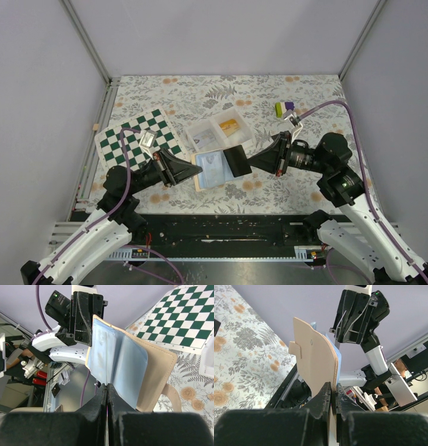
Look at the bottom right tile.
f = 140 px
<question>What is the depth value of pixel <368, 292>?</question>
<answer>It's 288 mm away.</answer>
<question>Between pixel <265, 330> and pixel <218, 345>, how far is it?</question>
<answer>Straight line: 292 mm.</answer>
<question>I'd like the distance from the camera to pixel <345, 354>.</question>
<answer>Pixel <345, 354> sits about 840 mm away.</answer>
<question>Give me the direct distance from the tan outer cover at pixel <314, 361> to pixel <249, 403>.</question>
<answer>The distance is about 345 mm.</answer>
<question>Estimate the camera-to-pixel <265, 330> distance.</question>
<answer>It's roughly 737 mm from the lens.</answer>
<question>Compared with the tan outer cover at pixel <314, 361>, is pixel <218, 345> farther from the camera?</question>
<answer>yes</answer>
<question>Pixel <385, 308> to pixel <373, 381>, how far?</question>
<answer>I'd say 311 mm.</answer>
